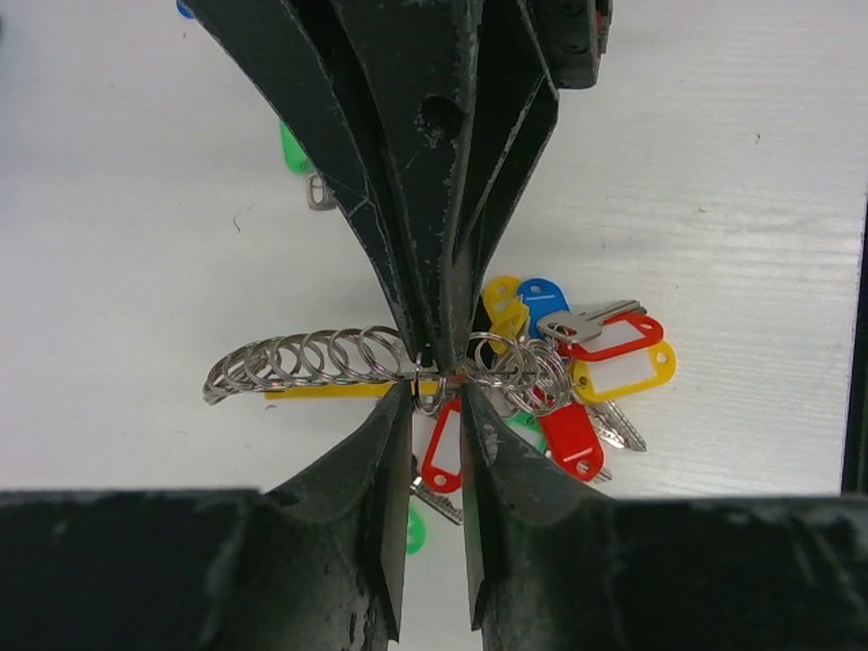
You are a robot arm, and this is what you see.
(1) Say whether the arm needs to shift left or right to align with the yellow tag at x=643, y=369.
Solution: right
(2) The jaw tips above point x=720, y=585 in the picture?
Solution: yes
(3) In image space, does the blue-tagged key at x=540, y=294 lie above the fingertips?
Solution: yes
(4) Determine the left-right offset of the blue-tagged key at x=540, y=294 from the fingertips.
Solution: right 47 mm
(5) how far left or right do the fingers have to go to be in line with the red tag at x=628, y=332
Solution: right 84 mm
